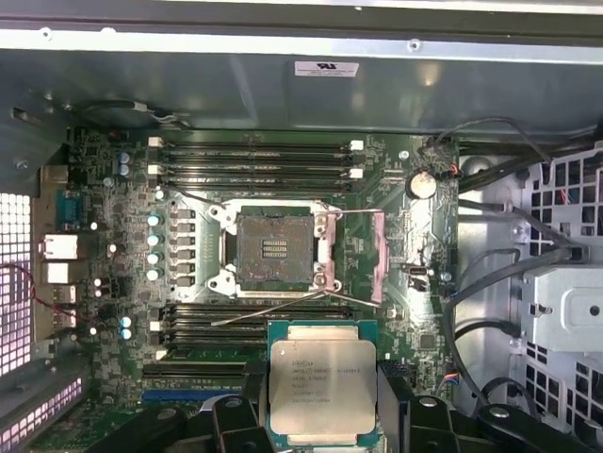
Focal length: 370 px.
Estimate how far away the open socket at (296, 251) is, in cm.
28.7
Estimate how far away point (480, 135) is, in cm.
29.5
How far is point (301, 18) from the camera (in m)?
0.14
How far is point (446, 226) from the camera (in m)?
0.30
